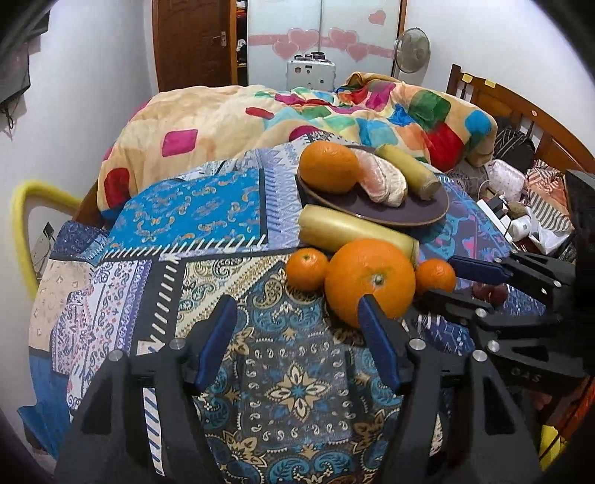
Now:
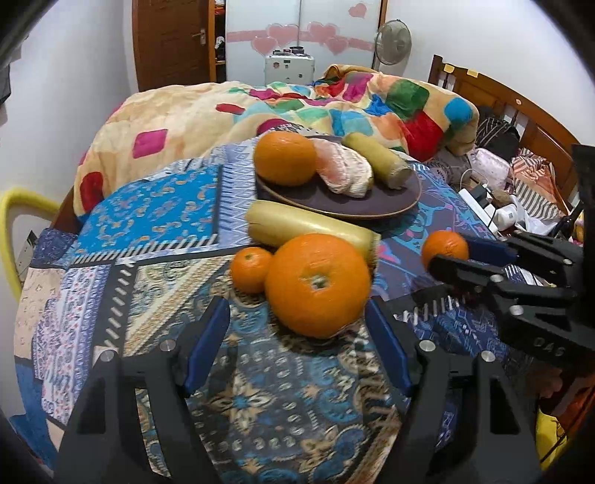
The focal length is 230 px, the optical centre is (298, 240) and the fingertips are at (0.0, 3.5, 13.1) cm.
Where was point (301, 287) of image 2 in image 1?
[362, 285]
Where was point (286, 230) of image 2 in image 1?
[338, 234]
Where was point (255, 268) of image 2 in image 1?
[313, 268]
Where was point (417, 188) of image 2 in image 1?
[445, 200]
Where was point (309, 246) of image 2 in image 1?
[365, 249]
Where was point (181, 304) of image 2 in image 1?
[236, 301]
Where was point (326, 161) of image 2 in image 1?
[366, 172]
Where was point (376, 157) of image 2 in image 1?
[409, 169]
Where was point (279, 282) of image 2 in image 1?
[340, 280]
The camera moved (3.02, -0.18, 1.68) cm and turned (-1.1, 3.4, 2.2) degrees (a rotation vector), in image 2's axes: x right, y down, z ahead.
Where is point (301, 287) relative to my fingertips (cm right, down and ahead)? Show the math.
Same point in image 1: (362, 285)
Lens distortion: small
Without the rotation = (362, 285) rotated by (1.1, -3.4, -2.2) degrees = (349, 278)
Shift in x = 349 − 301 = 48 px
Pixels from centre = 349 − 298 = 51 px
Depth = (focal length × move right − pixels from centre × move ahead) ÷ shift = (230 × 3.02 − 51 × 1.68) ÷ 48 = (694.6 − 85.68) ÷ 48 = 608.92 ÷ 48 = 12.7 cm
Right of the camera = (x − centre x) × depth ÷ focal length = (301 − 298) × 12.7 ÷ 230 = 0.2 cm
Down from the camera = (y − centre y) × depth ÷ focal length = (287 − 240) × 12.7 ÷ 230 = 2.6 cm
Offset = (right, down, depth) − fingertips = (0.2, 2.6, 12.7) − (0.0, 3.5, 13.1) = (0.2, -0.9, -0.4) cm
Would the fingertips close on that exact spot? yes
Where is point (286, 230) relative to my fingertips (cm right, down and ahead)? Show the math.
Same point in image 1: (338, 234)
Lens distortion: small
Without the rotation = (338, 234) rotated by (1.1, -3.4, -2.2) degrees = (324, 228)
Shift in x = 324 − 286 = 38 px
Pixels from centre = 324 − 298 = 26 px
Depth = (focal length × move right − pixels from centre × move ahead) ÷ shift = (230 × 3.02 − 26 × 1.68) ÷ 38 = (694.6 − 43.68) ÷ 38 = 650.92 ÷ 38 = 17.1 cm
Right of the camera = (x − centre x) × depth ÷ focal length = (286 − 298) × 17.1 ÷ 230 = -0.9 cm
Down from the camera = (y − centre y) × depth ÷ focal length = (230 − 240) × 17.1 ÷ 230 = -0.7 cm
Offset = (right, down, depth) − fingertips = (-0.9, -0.7, 17.1) − (0.0, 3.5, 13.1) = (-0.9, -4.2, 4.0) cm
Would the fingertips close on that exact spot? no
